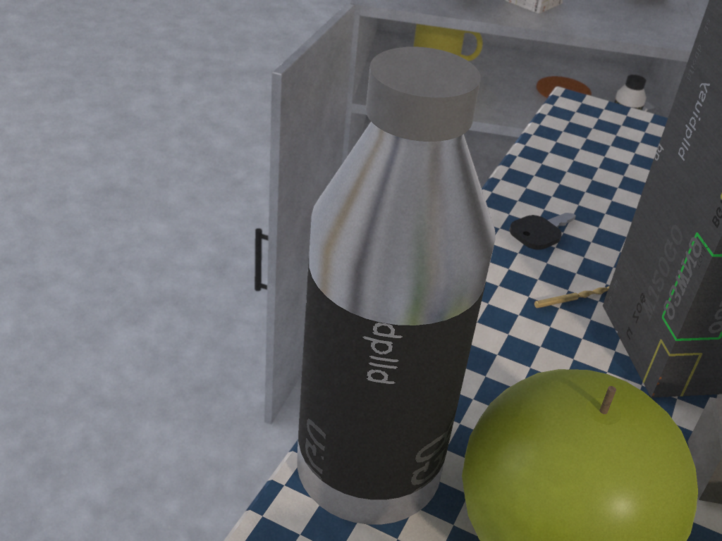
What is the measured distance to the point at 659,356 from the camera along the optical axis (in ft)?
1.206

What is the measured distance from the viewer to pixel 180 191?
2123 millimetres

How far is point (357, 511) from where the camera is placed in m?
0.310

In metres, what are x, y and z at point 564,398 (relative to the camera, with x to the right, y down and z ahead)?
(0.065, 0.041, 0.276)

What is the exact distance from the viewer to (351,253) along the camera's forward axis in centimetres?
24.4

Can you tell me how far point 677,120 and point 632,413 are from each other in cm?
13.7

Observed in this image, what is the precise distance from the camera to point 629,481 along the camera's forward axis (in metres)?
0.257

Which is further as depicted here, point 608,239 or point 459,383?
point 608,239

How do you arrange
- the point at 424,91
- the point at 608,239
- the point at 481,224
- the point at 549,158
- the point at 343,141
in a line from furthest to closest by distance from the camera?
the point at 343,141 > the point at 549,158 > the point at 608,239 > the point at 481,224 > the point at 424,91

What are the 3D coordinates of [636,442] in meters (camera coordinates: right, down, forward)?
(0.084, 0.053, 0.264)

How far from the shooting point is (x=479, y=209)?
249 millimetres

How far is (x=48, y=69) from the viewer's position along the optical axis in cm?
255.3

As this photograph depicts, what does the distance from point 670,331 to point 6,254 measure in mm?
1770

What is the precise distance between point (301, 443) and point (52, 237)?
1.765 m

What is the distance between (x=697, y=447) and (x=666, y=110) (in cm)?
125.5

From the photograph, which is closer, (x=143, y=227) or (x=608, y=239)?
(x=608, y=239)

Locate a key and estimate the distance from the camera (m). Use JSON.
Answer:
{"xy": [539, 230], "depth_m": 0.463}

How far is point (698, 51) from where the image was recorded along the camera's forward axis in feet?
1.092

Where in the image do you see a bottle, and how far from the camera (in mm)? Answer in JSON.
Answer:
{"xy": [393, 293], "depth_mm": 245}
